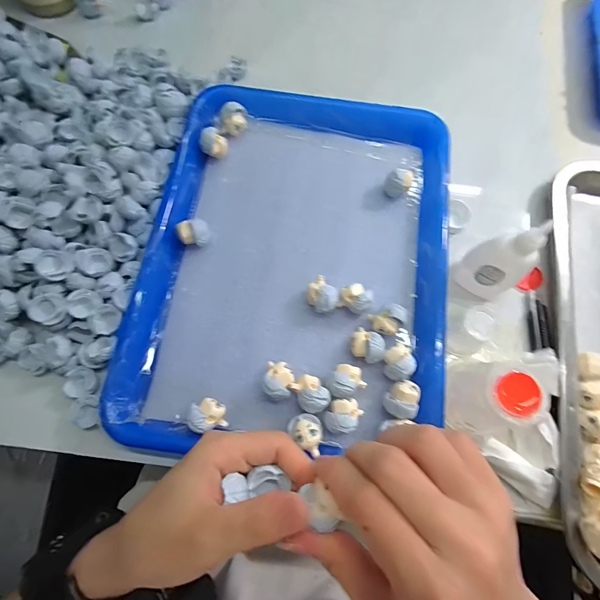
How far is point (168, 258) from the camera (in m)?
0.281
